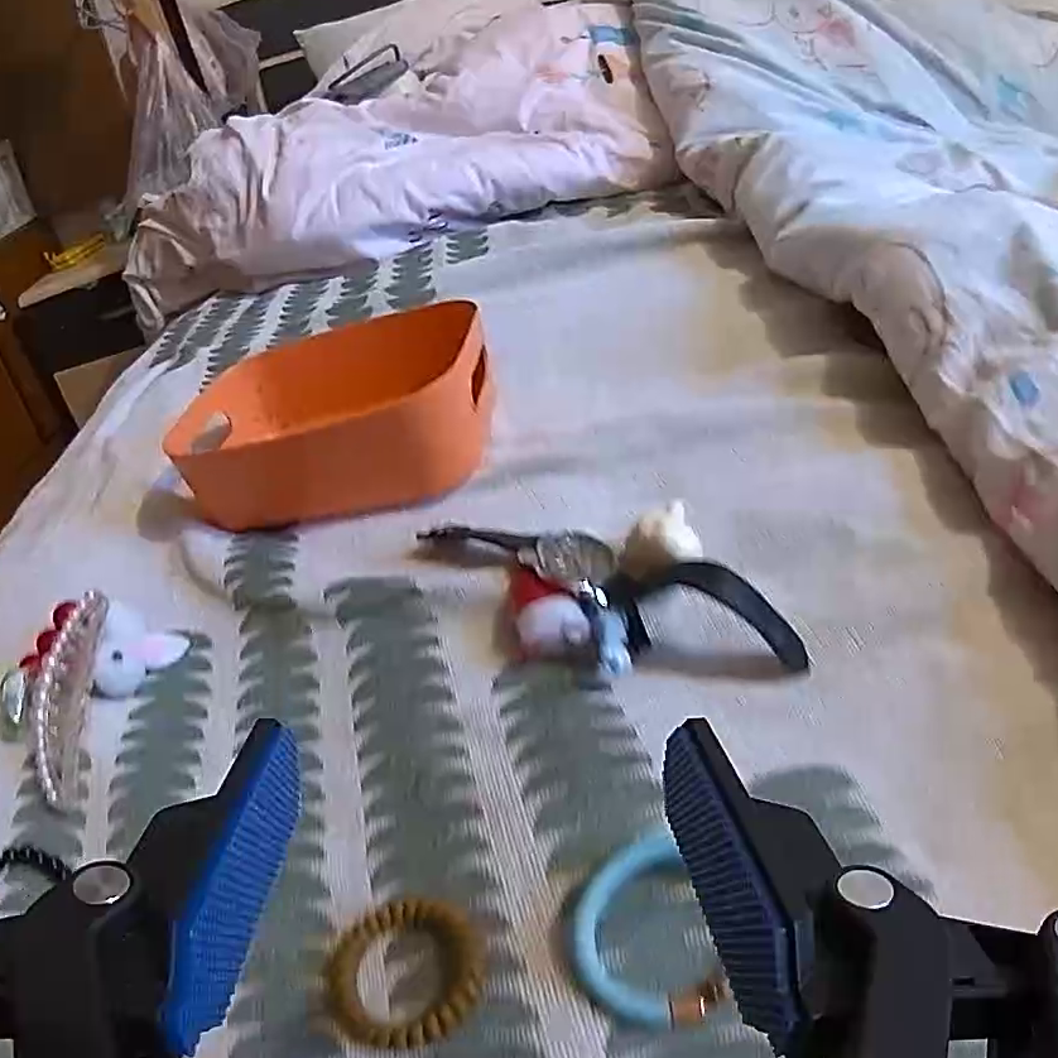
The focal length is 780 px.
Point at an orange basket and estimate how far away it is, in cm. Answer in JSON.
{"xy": [374, 414], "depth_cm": 39.5}
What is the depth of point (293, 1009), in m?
0.223
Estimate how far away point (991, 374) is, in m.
0.329
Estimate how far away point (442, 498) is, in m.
0.443
